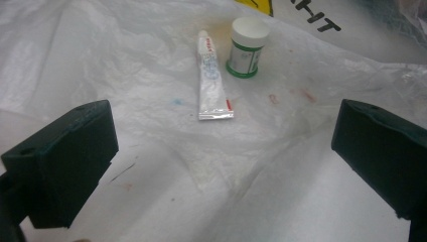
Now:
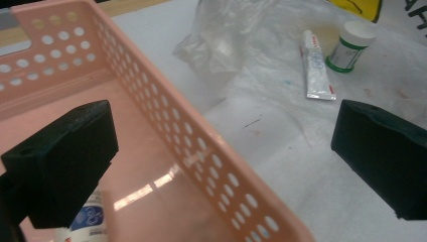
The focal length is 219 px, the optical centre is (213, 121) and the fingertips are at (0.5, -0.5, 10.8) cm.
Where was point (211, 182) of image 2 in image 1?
out of view
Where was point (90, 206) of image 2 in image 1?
out of view
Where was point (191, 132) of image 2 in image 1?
out of view
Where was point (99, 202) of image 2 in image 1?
out of view
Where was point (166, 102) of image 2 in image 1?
out of view
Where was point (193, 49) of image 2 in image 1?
out of view
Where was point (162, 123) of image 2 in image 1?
out of view
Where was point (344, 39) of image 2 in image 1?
[235, 41]
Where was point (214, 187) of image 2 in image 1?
out of view
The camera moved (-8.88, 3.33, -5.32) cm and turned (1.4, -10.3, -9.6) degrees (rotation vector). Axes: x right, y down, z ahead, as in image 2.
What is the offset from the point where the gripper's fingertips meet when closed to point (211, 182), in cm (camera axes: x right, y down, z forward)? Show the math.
Match in image 1: out of view, so can't triangulate
Depth ≈ 15.4 cm
Right of the camera = (x - centre x) · depth / focal length = (211 - 213) · 15.4 / 219 = -0.1 cm
Down from the camera = (y - centre y) · depth / focal length = (182 - 121) · 15.4 / 219 = 4.3 cm
From the fingertips = (right, down, depth) - fingertips = (-0.1, 4.3, 15.4) - (0.5, -0.5, 10.8) = (-0.6, 4.8, 4.6) cm
Between the fingers? no
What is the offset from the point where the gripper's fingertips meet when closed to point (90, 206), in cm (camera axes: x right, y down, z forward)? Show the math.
Match in image 1: out of view, so can't triangulate
Depth ≈ 15.0 cm
Right of the camera ≈ -8.6 cm
Down from the camera ≈ 5.9 cm
From the fingertips = (right, down, depth) - fingertips = (-8.6, 5.9, 15.0) - (0.5, -0.5, 10.8) = (-9.1, 6.4, 4.2) cm
Between the fingers? no
